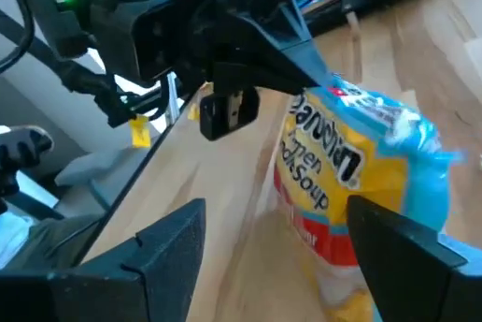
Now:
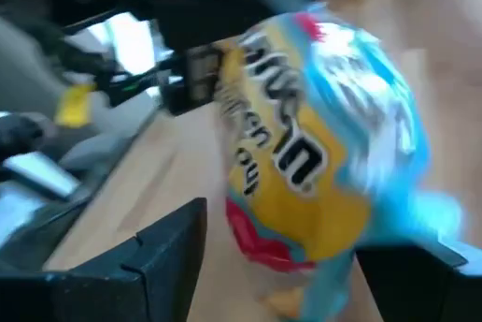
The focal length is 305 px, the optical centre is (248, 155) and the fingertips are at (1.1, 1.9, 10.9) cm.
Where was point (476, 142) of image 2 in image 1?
[467, 170]
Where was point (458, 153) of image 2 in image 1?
[452, 178]
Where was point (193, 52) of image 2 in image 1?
[232, 93]
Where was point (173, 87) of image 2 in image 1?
[215, 117]
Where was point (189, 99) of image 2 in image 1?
[226, 127]
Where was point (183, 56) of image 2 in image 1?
[224, 94]
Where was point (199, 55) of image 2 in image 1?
[235, 94]
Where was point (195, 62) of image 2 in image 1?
[232, 98]
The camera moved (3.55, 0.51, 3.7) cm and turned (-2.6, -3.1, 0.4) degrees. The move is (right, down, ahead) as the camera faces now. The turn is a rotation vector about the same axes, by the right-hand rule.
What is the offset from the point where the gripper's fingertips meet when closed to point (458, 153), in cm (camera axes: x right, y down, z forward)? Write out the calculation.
Match in image 1: (452, 178)
Lens distortion: small, but the point shifts too little to triangulate reliably
Depth by eye: about 14.1 cm
Right of the camera = (x - centre x) * depth / focal length = (458 - 248) * 14.1 / 305 = 9.7 cm
Down from the camera = (y - centre y) * depth / focal length = (153 - 155) * 14.1 / 305 = -0.1 cm
From the fingertips = (right, down, depth) - fingertips = (9.7, -0.1, 14.1) - (1.1, 1.9, 10.9) = (8.6, -2.0, 3.2) cm
Between the fingers? no
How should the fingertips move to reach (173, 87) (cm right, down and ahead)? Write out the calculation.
Match in image 1: (215, 117)
Lens distortion: small
With the camera's turn undone = (215, 117) rotated by (2.6, 3.1, -0.4) degrees = (231, 103)
Disparity in x = 231 - 173 = 58 px
Pixels from centre = 231 - 248 = -17 px
Depth = (focal length * move right - pixels from centre * move ahead) / disparity = (305 * 3.55 - (-17) * 3.7) / 58 = (1082.75 - (-62.9)) / 58 = 1145.65 / 58 = 19.8 cm
Right of the camera = (x - centre x) * depth / focal length = (173 - 248) * 19.8 / 305 = -4.9 cm
Down from the camera = (y - centre y) * depth / focal length = (87 - 155) * 19.8 / 305 = -4.4 cm
From the fingertips = (right, down, depth) - fingertips = (-4.9, -4.4, 19.8) - (1.1, 1.9, 10.9) = (-6.0, -6.3, 8.9) cm
Between the fingers? no
